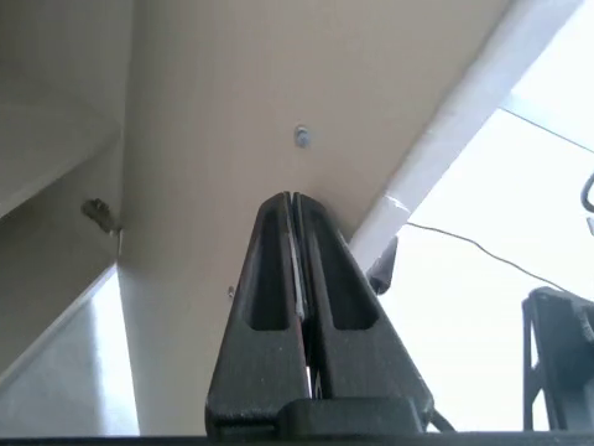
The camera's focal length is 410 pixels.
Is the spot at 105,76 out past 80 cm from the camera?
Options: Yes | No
No
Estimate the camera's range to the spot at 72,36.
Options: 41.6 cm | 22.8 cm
41.6 cm
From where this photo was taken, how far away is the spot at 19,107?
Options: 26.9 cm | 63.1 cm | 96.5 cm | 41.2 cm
41.2 cm
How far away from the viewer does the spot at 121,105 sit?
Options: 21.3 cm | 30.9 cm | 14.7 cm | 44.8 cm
44.8 cm
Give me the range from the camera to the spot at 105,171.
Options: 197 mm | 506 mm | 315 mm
506 mm
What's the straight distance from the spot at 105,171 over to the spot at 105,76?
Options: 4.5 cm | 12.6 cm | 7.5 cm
12.6 cm
